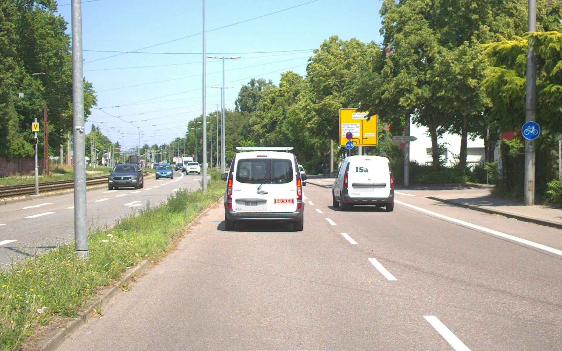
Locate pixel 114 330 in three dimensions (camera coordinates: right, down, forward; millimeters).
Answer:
(-1513, 1454, 9236)

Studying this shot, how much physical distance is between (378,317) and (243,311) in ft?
4.62

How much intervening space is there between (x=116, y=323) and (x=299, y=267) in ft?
18.4

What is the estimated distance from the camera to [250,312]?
1033 centimetres

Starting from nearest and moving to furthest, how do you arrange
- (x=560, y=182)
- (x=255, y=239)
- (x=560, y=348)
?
(x=560, y=348) < (x=255, y=239) < (x=560, y=182)

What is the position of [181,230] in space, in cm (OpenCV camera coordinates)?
(-194, 115, 2005)

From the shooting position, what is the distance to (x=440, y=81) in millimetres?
62876

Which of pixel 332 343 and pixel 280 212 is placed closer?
pixel 332 343

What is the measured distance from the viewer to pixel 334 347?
8.40 meters

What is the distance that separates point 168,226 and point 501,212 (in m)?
15.1

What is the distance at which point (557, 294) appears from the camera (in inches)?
471

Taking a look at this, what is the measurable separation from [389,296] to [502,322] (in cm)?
207

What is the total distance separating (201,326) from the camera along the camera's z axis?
941cm

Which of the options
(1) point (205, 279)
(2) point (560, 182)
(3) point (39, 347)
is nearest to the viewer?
(3) point (39, 347)

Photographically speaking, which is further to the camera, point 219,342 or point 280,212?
point 280,212

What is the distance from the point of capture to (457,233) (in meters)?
22.5

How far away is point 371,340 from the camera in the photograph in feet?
28.7

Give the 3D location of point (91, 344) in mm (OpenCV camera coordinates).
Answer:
(-1591, 1451, 8481)

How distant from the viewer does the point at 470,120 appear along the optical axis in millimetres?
65066

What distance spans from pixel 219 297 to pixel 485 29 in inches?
1976

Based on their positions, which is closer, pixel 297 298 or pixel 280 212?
pixel 297 298

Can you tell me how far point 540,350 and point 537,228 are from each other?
696 inches

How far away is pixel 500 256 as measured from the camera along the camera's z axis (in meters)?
16.8
